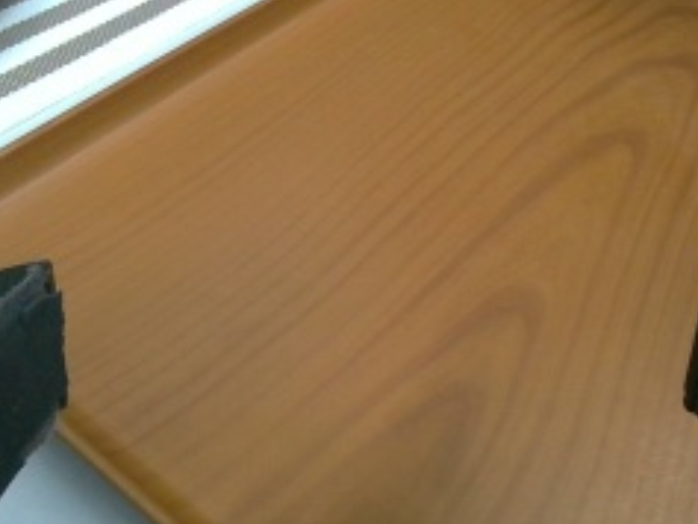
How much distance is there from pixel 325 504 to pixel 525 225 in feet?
0.365

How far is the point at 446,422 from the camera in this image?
163 mm

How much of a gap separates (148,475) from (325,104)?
0.467 ft

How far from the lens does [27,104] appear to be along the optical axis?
0.213 m

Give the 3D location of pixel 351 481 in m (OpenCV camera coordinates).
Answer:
(0.000, 0.051, 0.149)

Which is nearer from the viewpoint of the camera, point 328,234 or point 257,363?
point 257,363

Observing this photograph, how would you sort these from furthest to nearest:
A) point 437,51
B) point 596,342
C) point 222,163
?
point 437,51, point 222,163, point 596,342

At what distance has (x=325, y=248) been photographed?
0.191 metres

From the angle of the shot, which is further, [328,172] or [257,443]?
[328,172]

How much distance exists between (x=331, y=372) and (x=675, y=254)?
0.406 ft

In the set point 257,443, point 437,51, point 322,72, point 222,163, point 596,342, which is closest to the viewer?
point 257,443

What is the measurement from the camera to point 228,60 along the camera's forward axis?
0.237 meters

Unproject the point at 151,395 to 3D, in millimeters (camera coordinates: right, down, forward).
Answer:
(-48, 33, 154)

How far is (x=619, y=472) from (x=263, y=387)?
9.1 centimetres

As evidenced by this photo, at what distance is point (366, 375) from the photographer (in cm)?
16.7

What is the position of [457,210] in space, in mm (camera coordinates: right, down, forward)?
(35, -17, 209)

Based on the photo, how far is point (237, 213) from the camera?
19.3 centimetres

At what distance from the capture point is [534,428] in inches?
6.51

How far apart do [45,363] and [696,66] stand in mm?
298

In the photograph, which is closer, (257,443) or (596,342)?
(257,443)

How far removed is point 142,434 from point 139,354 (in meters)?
0.021

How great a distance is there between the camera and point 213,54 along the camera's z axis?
0.233m

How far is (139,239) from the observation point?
0.182 metres
